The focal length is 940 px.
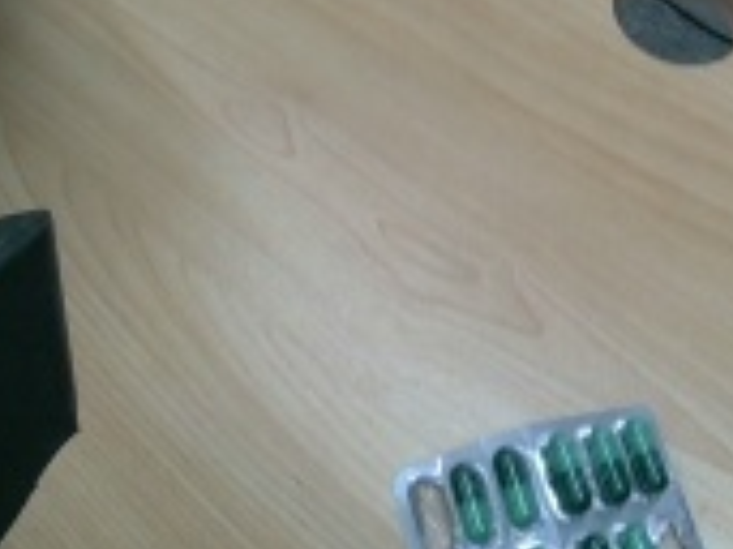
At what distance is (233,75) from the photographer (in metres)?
0.321

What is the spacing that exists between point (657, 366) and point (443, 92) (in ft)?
0.378

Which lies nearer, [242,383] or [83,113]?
[242,383]

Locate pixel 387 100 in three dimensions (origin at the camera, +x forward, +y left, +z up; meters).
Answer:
(0.314, -0.008, 0.059)

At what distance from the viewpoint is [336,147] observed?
30.8 centimetres

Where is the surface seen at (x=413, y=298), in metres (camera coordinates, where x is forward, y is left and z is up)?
(0.287, -0.015, -0.007)

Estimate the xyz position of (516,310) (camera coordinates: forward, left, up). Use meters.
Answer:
(0.284, -0.046, -0.011)

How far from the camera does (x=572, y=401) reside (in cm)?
27.3

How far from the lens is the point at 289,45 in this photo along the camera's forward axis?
1.065 feet

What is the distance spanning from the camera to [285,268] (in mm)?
293

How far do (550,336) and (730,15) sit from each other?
5.95 inches

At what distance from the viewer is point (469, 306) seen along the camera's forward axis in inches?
11.22

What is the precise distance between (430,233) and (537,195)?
0.037 meters

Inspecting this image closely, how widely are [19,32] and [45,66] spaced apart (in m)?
0.019

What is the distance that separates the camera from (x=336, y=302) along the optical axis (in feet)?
0.943

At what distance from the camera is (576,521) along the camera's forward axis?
0.815 ft

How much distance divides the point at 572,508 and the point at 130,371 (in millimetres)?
132

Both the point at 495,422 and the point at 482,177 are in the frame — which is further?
the point at 482,177

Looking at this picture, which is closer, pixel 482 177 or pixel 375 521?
pixel 375 521

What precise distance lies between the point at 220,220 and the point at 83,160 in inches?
2.05

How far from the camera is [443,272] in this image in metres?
0.289
